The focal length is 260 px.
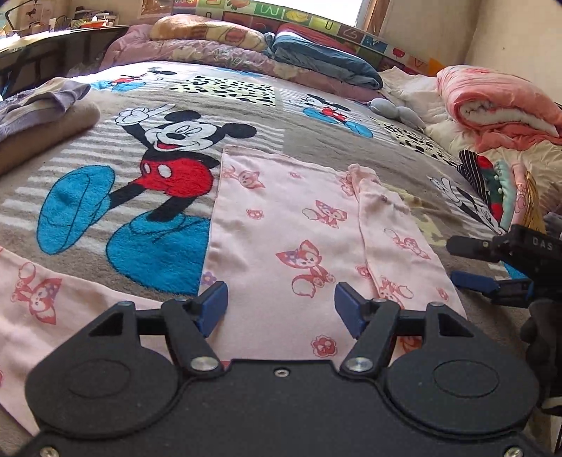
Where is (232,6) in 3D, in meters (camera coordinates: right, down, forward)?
(-0.291, -1.288, 1.110)

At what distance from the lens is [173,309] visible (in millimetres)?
85

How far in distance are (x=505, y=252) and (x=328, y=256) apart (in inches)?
7.95

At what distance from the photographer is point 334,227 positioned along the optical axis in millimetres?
246

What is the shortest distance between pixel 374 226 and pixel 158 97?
48.4 centimetres

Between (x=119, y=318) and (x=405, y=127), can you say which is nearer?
(x=119, y=318)

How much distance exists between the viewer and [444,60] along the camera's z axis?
4.353ft

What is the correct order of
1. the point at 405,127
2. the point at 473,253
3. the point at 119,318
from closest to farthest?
the point at 119,318
the point at 473,253
the point at 405,127

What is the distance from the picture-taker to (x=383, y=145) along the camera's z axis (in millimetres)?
543

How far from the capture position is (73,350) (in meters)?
0.051

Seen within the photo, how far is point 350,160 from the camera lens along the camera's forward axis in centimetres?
40.2

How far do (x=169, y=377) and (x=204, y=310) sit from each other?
4.5cm

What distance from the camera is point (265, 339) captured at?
142mm

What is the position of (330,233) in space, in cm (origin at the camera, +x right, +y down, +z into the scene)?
(4.4, 0.6, 23.6)

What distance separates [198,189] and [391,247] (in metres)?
0.194

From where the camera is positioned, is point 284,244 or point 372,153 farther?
point 372,153

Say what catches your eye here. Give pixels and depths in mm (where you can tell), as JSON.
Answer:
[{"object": "rolled pink quilt", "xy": [499, 102]}, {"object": "Mickey Mouse blanket", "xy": [169, 169], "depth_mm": 254}, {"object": "pink shirt", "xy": [299, 225], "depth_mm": 232}, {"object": "blue blanket", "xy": [323, 60], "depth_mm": 1017}]

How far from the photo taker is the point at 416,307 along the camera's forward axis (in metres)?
0.185
